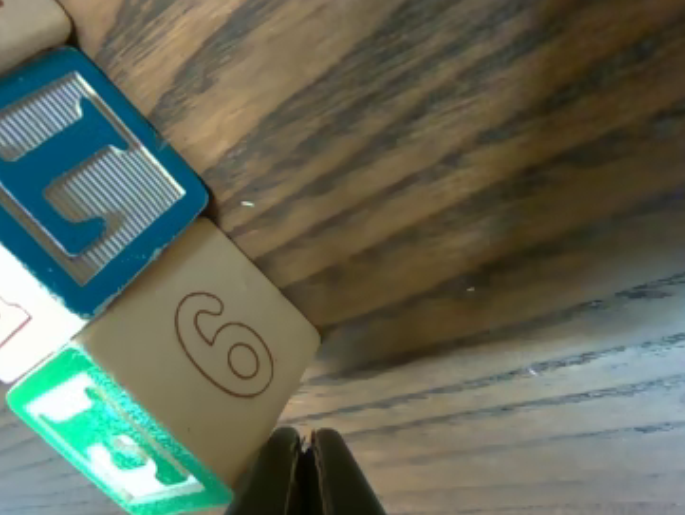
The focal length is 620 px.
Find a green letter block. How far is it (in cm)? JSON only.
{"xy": [69, 400], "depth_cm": 8.4}
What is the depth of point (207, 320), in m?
0.089
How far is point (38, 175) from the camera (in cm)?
7.5
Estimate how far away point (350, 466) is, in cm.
7.8
